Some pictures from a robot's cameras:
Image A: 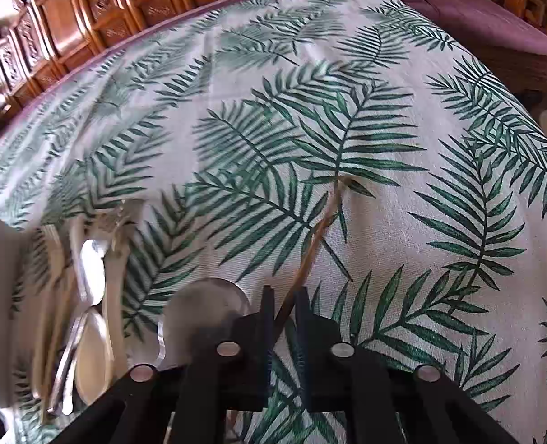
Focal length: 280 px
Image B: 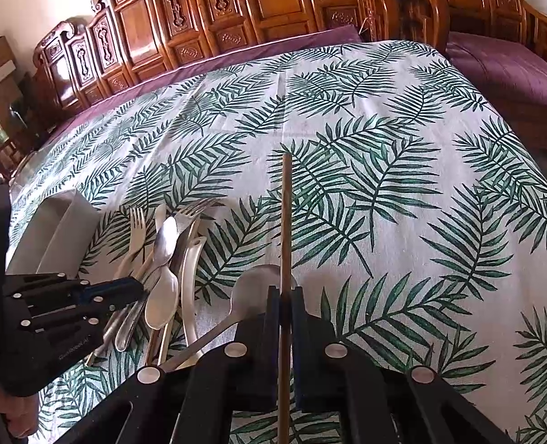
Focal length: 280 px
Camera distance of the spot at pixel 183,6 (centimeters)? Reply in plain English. I'd say 94.1 cm.
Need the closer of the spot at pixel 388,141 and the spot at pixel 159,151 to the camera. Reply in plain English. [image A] The spot at pixel 388,141 is closer to the camera.
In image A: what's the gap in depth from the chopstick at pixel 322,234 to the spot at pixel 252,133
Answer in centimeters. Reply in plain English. The gap is 5.1 cm.
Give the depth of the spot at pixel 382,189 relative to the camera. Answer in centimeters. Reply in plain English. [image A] Somewhere near 15.7 cm.
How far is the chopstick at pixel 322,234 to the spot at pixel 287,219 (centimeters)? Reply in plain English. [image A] Somewhere around 2.3 cm.
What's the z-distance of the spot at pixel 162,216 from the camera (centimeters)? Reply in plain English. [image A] The camera is 18.3 cm from the spot at pixel 162,216.
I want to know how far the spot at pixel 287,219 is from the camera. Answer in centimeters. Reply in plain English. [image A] Depth: 16.1 cm.
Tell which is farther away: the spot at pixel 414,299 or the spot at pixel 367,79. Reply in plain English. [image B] The spot at pixel 367,79 is deeper.
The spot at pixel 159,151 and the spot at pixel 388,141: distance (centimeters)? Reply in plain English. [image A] That's roughly 18.1 cm.
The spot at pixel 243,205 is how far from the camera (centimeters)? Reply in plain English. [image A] Depth: 17.2 cm.
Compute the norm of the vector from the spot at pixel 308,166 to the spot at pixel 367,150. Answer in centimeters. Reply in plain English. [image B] Approximately 6.4 cm.
